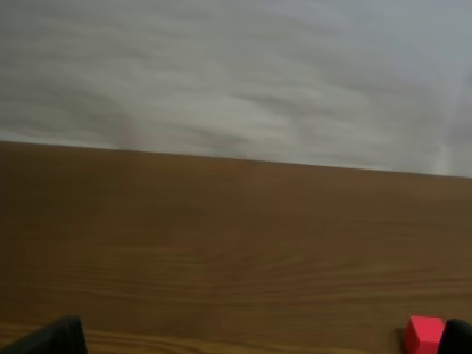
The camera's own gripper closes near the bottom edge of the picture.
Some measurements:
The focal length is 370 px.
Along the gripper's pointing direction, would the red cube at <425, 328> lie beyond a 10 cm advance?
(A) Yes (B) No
(A)
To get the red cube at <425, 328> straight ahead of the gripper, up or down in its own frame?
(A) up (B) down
(B)
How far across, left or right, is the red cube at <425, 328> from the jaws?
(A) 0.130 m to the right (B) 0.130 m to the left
(A)
